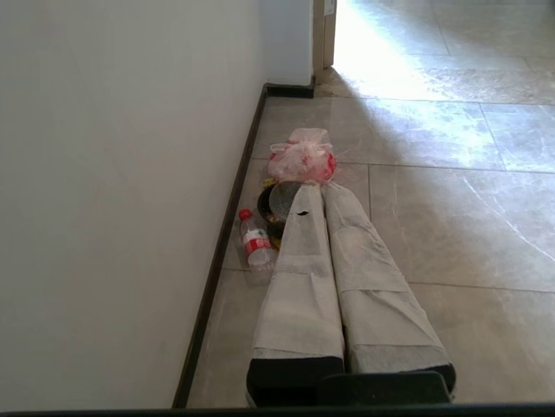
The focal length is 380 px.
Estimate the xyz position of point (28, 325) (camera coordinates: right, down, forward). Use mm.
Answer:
(-215, 101, 329)

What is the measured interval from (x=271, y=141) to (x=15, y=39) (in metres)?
0.965

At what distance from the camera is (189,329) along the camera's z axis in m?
0.731

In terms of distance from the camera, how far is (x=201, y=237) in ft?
2.583

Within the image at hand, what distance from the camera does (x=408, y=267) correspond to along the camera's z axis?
0.884 m

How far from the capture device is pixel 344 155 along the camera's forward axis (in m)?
1.171

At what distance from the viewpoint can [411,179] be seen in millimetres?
1081

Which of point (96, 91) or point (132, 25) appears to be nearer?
point (96, 91)

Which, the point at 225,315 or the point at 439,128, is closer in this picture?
the point at 225,315

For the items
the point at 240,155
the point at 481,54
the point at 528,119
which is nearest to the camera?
the point at 240,155

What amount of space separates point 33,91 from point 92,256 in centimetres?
17.7

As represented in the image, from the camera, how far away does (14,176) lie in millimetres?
307

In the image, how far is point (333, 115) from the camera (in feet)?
4.339

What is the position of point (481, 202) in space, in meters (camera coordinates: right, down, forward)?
(0.553, -0.016, 1.006)

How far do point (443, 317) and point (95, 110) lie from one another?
74.7cm

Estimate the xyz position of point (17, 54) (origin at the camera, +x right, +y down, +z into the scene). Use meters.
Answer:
(-0.205, -0.121, 0.304)

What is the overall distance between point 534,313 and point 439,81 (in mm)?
976

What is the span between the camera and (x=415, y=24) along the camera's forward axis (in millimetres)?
1830

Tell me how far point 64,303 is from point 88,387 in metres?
0.115

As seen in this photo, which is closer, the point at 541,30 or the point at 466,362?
the point at 466,362

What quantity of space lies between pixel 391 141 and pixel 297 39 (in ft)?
1.533

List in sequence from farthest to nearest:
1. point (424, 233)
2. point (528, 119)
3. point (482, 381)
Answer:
point (528, 119) → point (424, 233) → point (482, 381)

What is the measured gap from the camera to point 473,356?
28.74 inches
